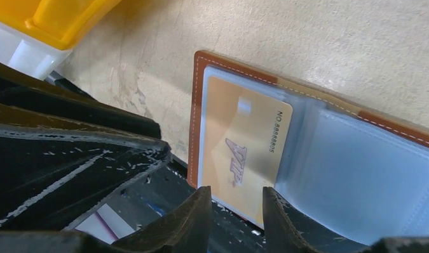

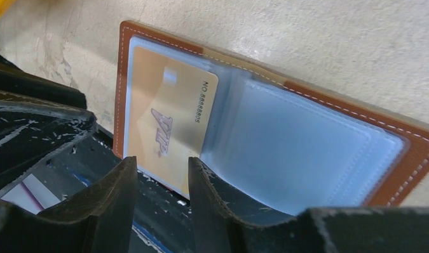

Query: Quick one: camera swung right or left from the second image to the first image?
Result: Left
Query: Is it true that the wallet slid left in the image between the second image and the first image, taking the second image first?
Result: No
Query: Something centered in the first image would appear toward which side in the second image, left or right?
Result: Left
